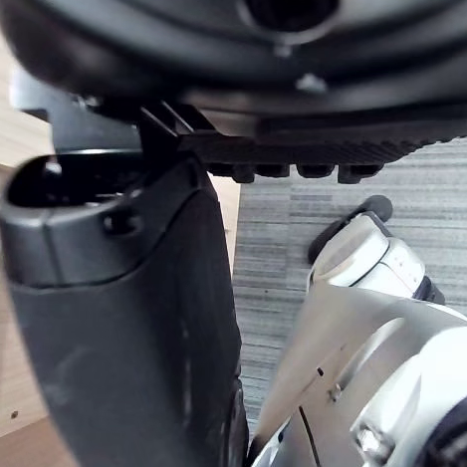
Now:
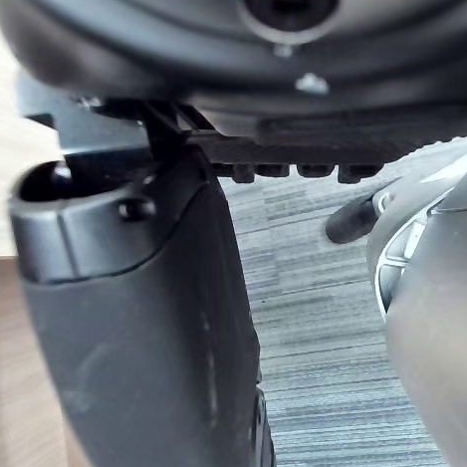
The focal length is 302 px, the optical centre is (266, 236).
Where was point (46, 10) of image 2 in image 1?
on the gripper
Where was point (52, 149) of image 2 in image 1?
hidden
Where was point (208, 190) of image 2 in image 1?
on the gripper
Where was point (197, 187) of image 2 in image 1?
on the gripper
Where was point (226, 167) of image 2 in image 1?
on the gripper
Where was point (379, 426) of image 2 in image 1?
hidden
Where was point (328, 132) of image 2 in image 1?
on the gripper
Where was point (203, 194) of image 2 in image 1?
on the gripper
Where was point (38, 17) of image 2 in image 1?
on the gripper
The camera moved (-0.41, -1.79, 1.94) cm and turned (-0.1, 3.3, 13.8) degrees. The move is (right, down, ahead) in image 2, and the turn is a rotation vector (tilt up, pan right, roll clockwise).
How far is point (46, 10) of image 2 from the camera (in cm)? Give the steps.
In image 1: it moves with the camera, so can't triangulate
Depth by eye ≈ 3.9 cm
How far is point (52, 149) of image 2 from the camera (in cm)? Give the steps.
In image 1: hidden, so can't triangulate
Depth by eye ≈ 30.5 cm
